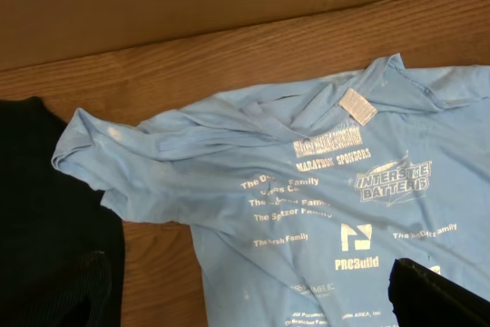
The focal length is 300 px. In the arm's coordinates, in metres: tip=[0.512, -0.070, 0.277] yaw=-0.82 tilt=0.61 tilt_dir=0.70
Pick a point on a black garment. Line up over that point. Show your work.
Black garment: at (37, 223)
Going straight down, the gripper lands at: (242, 224)
Error right in the picture ≈ -0.250 m
Error up in the picture ≈ -0.002 m
Picture right, in the arm's axes = (cos(yaw), sin(yaw)) = (cos(-0.82), sin(-0.82)) = (0.682, -0.731)
Picture up, in the arm's axes = (-sin(yaw), cos(yaw)) = (0.731, 0.682)
Move = error right · picture right + error up · picture up = -0.250 · (0.682, -0.731) + (-0.002) · (0.731, 0.682) = (-0.172, 0.181) m
Goal = tip + move = (0.512, -0.070) + (-0.172, 0.181) = (0.340, 0.111) m
Distance to move = √((-0.172)² + 0.181²) = 0.250 m
Lined up already (within 0.02 m)? 0.250 ≥ 0.02, so no
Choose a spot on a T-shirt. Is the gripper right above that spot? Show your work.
T-shirt: at (316, 195)
Going straight down, the gripper lands at: (242, 224)
Error right in the picture ≈ 0.094 m
Error up in the picture ≈ 0.037 m
Picture right, in the arm's axes = (cos(yaw), sin(yaw)) = (cos(-0.82), sin(-0.82)) = (0.682, -0.731)
Picture up, in the arm's axes = (-sin(yaw), cos(yaw)) = (0.731, 0.682)
Move = error right · picture right + error up · picture up = 0.094 · (0.682, -0.731) + 0.037 · (0.731, 0.682) = (0.091, -0.043) m
Goal = tip + move = (0.512, -0.070) + (0.091, -0.043) = (0.603, -0.113) m
Distance to move = √(0.091² + (-0.043)²) = 0.101 m
Lined up (within 0.02 m)? 0.101 ≥ 0.02, so no
